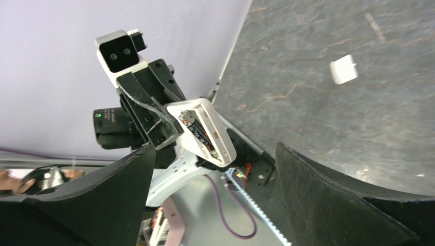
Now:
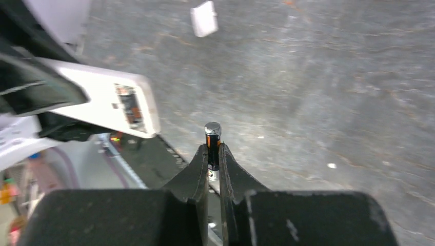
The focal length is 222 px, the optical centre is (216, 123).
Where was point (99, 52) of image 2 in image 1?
[231, 102]
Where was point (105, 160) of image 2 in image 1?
[231, 194]
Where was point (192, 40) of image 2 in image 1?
[328, 88]
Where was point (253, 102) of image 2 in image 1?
[406, 139]
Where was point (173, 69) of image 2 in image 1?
[308, 112]
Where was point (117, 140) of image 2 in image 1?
[241, 175]
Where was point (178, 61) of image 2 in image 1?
[313, 105]
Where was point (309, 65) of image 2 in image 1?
out of view
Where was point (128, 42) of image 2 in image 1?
[261, 93]
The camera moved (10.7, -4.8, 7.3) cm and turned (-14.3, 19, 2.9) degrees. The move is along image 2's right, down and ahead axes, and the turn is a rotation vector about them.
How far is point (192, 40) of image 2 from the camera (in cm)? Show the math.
In image 1: (328, 88)
Lens distortion: small
Without the rotation = (328, 88) rotated by (14.3, -19, -2.9) degrees = (248, 30)
Shift in x = 248 - 192 = 56 px
Pixels from centre = 248 - 216 = 32 px
Depth = (focal length * move right - pixels from centre * move ahead) / shift = (222 * 10.7 - 32 * 7.3) / 56 = (2375.4 - 233.6) / 56 = 2141.8 / 56 = 38.2 cm
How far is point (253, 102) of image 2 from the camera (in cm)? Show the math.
In image 1: (406, 139)
Lens distortion: small
Without the rotation = (406, 139) rotated by (14.3, -19, -2.9) degrees = (305, 78)
Shift in x = 305 - 253 = 52 px
Pixels from centre = 305 - 216 = 89 px
Depth = (focal length * move right - pixels from centre * move ahead) / shift = (222 * 10.7 - 89 * 7.3) / 52 = (2375.4 - 649.7) / 52 = 1725.7 / 52 = 33.2 cm
